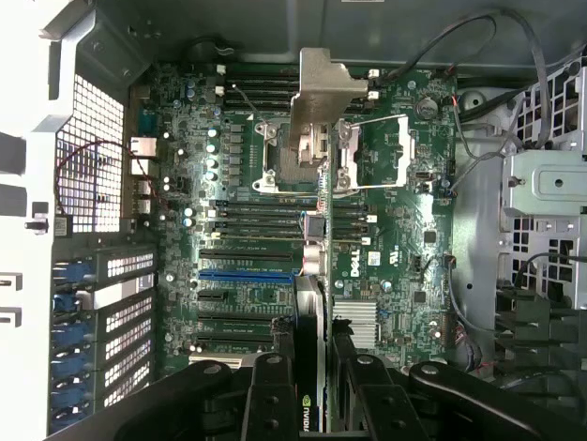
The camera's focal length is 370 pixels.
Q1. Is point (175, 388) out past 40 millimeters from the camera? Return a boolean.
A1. True

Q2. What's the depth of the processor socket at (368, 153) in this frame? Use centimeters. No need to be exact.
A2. The processor socket at (368, 153) sits about 36 centimeters away.

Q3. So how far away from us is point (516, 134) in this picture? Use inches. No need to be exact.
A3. Roughly 14 inches from the viewpoint.

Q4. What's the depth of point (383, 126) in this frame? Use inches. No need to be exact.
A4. Point (383, 126) sits about 14 inches away.

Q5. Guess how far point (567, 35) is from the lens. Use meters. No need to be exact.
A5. That's 0.29 meters.

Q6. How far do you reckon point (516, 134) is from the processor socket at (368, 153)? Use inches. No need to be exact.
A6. Estimated: 6 inches.

